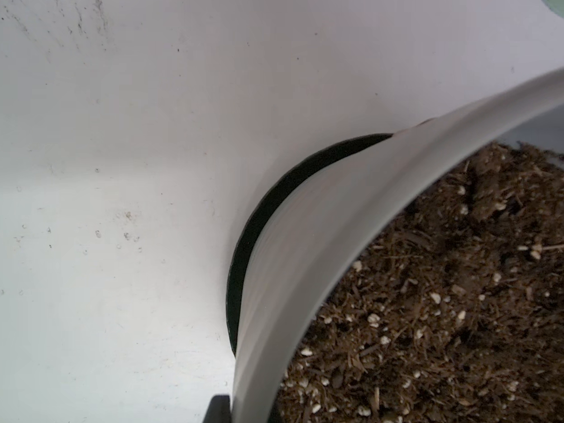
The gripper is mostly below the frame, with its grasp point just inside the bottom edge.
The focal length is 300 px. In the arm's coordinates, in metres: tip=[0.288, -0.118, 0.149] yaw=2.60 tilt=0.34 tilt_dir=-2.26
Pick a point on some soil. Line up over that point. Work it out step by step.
Soil: pixel (474, 347)
Going straight down, the gripper lands at: (244, 409)
Error right in the picture: about 0.108 m
Error up in the picture: about -0.003 m
Picture right, in the arm's axes = (cos(yaw), sin(yaw)) = (cos(2.60), sin(2.60)) = (-0.857, 0.516)
Picture up, in the arm's axes = (-sin(yaw), cos(yaw)) = (-0.516, -0.857)
Move = error right * picture right + error up * picture up = 0.108 * (-0.857, 0.516) + (-0.003) * (-0.516, -0.857) = (-0.091, 0.058) m
Target = tip + move = (0.288, -0.118) + (-0.091, 0.058) = (0.197, -0.060) m
Distance to move = sqrt((-0.091)^2 + 0.058^2) = 0.108 m
Lined up already (within 0.02 m)? 0.108 >= 0.02, so no
